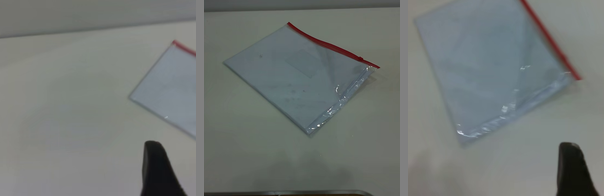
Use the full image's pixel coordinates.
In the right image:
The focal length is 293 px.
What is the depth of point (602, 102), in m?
0.479
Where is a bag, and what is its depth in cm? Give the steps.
Pixel: (485, 56)
Edge pixels: (438, 83), (545, 27)
Size in the image = sqrt((545 - 438)**2 + (83 - 27)**2) = 121 px
Physical size ~ 22.9 cm
Distance = focal length * physical size / size in the image = 293 * 22.9 / 121 = 55.5 cm
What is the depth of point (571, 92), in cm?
49.6
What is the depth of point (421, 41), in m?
0.614
